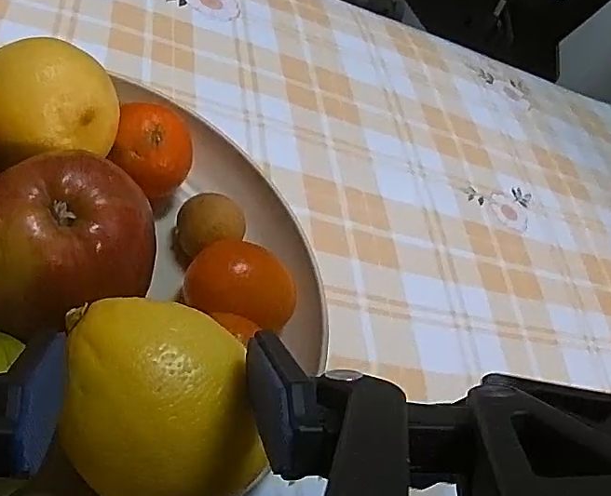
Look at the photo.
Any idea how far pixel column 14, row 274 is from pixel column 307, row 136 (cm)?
22.6 cm
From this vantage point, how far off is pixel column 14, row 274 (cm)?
17.7 cm
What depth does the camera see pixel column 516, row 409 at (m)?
0.098 m
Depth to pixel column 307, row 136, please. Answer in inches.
14.9 in
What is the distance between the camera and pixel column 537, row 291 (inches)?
15.5 in
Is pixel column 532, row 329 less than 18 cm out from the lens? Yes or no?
no
